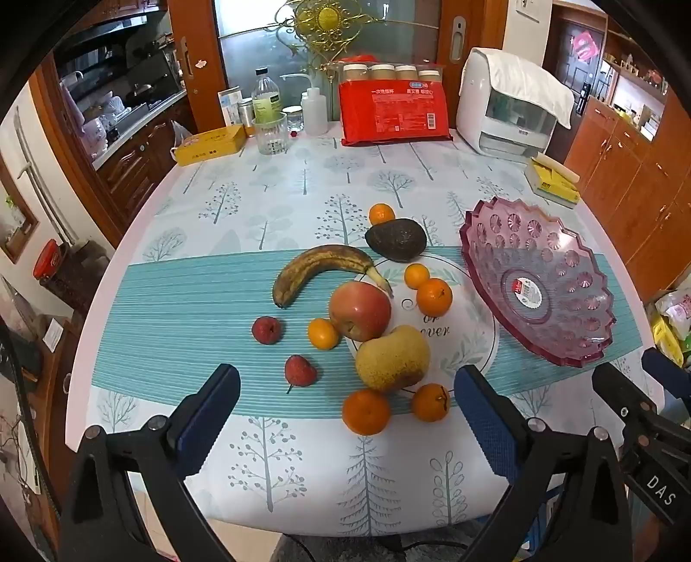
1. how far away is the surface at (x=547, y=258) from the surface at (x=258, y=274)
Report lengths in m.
0.450 m
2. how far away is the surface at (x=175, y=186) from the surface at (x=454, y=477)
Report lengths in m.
0.732 m
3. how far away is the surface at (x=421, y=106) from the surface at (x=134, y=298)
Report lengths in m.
0.710 m
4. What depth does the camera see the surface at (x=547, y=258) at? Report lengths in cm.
33.7 cm
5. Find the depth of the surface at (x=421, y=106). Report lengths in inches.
19.5 in
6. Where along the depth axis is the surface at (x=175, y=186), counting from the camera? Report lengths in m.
0.498 m
